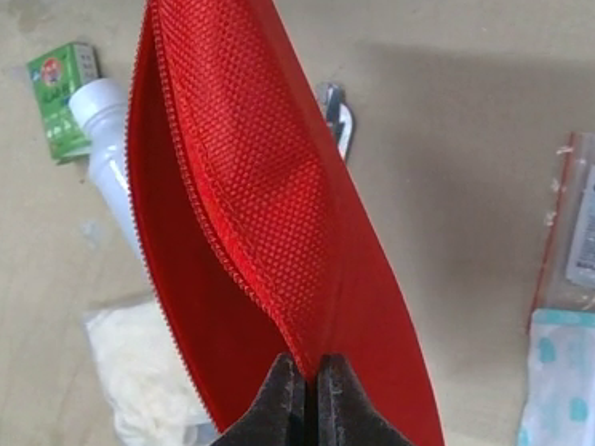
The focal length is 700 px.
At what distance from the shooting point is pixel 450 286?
0.321 meters

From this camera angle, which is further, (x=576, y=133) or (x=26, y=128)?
(x=26, y=128)

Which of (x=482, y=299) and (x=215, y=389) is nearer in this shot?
(x=215, y=389)

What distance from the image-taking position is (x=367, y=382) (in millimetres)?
151

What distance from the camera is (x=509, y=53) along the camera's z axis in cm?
30.6

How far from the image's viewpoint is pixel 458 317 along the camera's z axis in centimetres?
32.0

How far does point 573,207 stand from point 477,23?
3.56 inches

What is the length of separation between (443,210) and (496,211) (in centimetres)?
2.4

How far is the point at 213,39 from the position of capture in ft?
0.443

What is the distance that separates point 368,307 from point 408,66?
0.637 feet

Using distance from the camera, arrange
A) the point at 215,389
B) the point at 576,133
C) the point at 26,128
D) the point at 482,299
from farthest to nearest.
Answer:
the point at 26,128 → the point at 482,299 → the point at 576,133 → the point at 215,389

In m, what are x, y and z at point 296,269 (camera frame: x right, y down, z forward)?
(0.000, 0.009, 0.130)

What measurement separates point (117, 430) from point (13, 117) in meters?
0.195

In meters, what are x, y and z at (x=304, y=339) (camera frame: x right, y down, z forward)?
(0.001, 0.022, 0.127)

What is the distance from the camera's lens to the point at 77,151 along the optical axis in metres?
0.381

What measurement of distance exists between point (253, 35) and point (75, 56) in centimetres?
27.4

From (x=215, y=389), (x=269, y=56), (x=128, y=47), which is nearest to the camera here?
(x=269, y=56)

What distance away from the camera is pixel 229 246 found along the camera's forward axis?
0.130m

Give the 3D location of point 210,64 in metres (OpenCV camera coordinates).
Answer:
(-0.016, -0.029, 0.134)

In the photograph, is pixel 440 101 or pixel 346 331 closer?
pixel 346 331

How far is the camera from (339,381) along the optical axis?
0.391 feet

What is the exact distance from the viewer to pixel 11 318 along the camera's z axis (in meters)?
0.438

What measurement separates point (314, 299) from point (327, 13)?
23.9 centimetres
